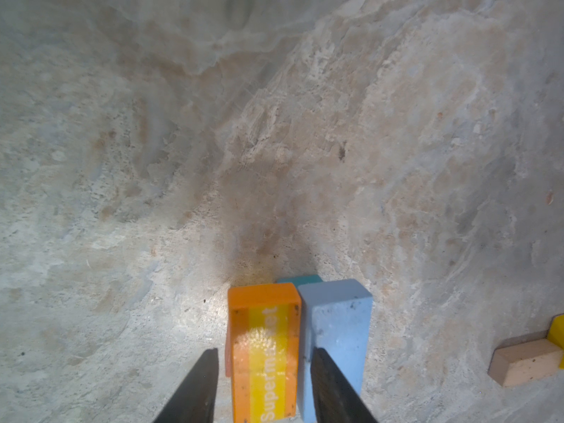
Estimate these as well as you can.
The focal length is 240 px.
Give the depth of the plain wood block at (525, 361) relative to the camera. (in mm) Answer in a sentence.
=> In this image, the depth of the plain wood block at (525, 361) is roughly 220 millimetres.
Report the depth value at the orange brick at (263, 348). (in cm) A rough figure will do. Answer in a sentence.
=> The distance between the lens and the orange brick at (263, 348) is 9 centimetres.
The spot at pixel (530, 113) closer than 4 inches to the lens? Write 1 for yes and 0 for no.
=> 0
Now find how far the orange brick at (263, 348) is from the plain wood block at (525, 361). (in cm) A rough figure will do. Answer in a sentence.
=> The segment joining the plain wood block at (525, 361) and the orange brick at (263, 348) has a length of 27 centimetres.
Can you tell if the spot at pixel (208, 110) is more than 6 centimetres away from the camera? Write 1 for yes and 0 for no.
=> 1
